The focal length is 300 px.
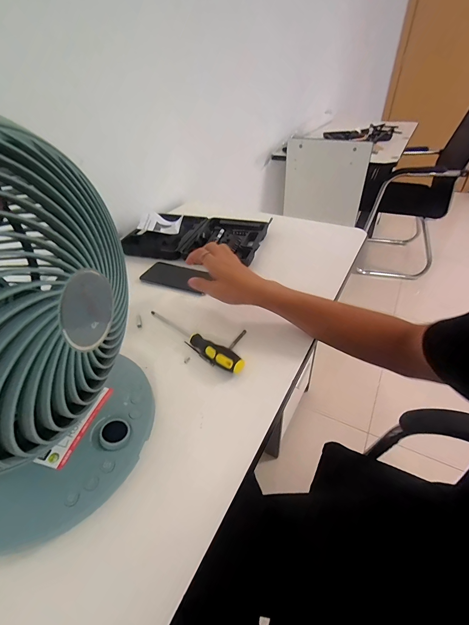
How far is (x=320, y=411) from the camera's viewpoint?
3.750 ft

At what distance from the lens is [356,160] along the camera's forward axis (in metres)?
1.246

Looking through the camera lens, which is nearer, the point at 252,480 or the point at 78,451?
the point at 78,451

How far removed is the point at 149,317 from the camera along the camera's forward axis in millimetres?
550

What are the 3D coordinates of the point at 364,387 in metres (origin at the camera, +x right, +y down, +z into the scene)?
(0.491, 0.285, 1.109)

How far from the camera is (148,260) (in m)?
0.687

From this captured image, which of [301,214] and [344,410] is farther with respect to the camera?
[301,214]

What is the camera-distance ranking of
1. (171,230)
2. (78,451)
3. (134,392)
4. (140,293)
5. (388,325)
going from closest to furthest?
(78,451) < (134,392) < (388,325) < (140,293) < (171,230)

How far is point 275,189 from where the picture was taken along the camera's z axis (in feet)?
4.981

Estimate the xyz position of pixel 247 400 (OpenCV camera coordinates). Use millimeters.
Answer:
(20, 136, 453)

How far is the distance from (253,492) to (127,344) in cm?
31.9

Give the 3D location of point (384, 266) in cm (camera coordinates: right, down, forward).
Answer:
(97.3, -29.6, 192.2)

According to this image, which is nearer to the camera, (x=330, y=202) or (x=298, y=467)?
(x=298, y=467)

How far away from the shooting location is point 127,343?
49.9cm

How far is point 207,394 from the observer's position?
17.48 inches

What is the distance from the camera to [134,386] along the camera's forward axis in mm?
386

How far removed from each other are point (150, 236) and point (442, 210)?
1.525 metres

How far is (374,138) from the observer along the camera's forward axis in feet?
5.006

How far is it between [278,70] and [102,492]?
193.6 cm

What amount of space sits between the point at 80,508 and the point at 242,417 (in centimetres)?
23.3

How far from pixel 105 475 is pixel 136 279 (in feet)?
1.361

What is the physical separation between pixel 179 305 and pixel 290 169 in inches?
46.07

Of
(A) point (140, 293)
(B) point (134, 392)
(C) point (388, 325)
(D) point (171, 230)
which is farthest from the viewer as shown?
(D) point (171, 230)
